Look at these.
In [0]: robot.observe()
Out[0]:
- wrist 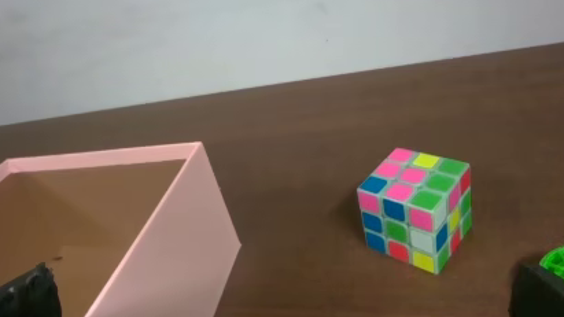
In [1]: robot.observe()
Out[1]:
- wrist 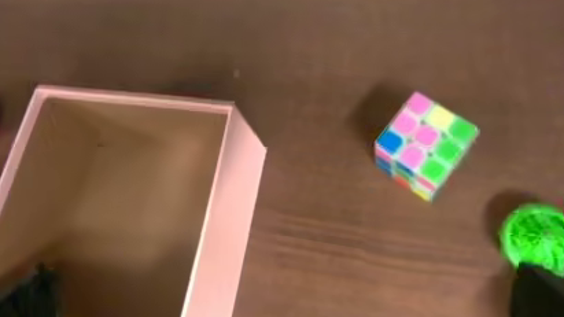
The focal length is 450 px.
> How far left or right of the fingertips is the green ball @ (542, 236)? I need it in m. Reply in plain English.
For the green ball @ (542, 236): 0.20 metres right.
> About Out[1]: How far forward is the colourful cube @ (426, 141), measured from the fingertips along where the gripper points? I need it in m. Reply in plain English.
Approximately 0.24 metres.
